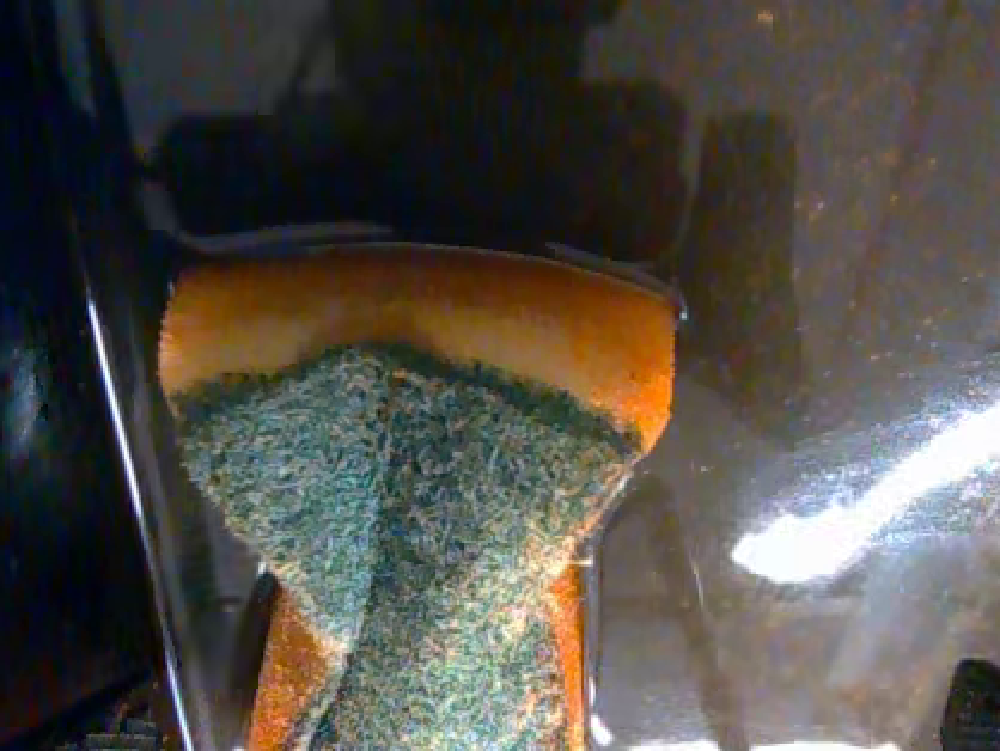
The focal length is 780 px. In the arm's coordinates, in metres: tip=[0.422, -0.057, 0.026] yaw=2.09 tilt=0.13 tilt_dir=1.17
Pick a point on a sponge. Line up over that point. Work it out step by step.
Sponge: pixel (417, 391)
Where the gripper would land: (561, 707)
Error right in the image ≈ -0.013 m
Error up in the image ≈ 0.043 m
Image right, in the arm's axes = (cos(yaw), sin(yaw)) = (cos(2.09), sin(2.09)) = (-0.496, 0.868)
Image up, in the arm's axes = (-sin(yaw), cos(yaw)) = (-0.868, -0.496)
Move = error right × image right + error up × image up = -0.013 × (-0.496, 0.868) + 0.043 × (-0.868, -0.496) = (-0.031, -0.033) m
Target = tip + move = (0.422, -0.057) + (-0.031, -0.033) = (0.391, -0.090) m
Length of the move = √((-0.031)² + (-0.033)²) = 0.045 m
Already lined up (within 0.02 m)? 0.045 ≥ 0.02, so no
